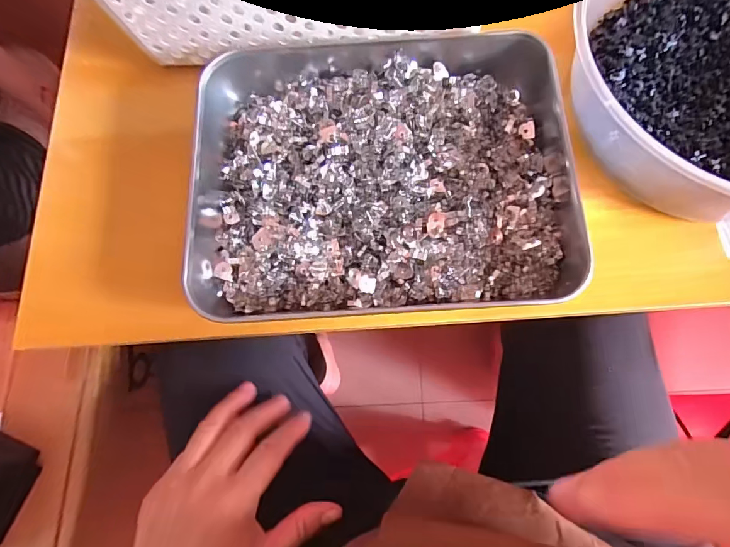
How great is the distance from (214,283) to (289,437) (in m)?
0.121

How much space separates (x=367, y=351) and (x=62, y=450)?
0.485m

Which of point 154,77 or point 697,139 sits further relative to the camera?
point 154,77

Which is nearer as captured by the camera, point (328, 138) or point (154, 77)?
point (328, 138)

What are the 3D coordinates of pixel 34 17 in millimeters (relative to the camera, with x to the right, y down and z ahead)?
(-497, -388, 682)

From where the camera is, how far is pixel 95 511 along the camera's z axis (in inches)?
14.46

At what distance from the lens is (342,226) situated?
0.303 meters

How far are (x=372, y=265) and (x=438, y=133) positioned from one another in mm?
113

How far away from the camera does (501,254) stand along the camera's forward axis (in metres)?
0.280

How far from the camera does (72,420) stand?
0.362 meters

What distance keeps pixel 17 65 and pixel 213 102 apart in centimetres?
55.5

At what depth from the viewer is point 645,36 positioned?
0.986 ft

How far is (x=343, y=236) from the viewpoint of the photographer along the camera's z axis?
0.299 metres

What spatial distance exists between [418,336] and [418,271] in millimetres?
512

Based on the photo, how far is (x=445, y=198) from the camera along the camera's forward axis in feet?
0.966

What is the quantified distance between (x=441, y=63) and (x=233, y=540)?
34.7 centimetres

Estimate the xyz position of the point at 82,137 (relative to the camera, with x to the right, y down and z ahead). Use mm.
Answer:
(-222, -108, 353)

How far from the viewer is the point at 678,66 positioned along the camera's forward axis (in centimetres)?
30.0

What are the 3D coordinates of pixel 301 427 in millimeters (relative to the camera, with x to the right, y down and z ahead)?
(-45, 114, 314)

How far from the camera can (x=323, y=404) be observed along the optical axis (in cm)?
39.7

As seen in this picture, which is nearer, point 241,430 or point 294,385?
point 241,430
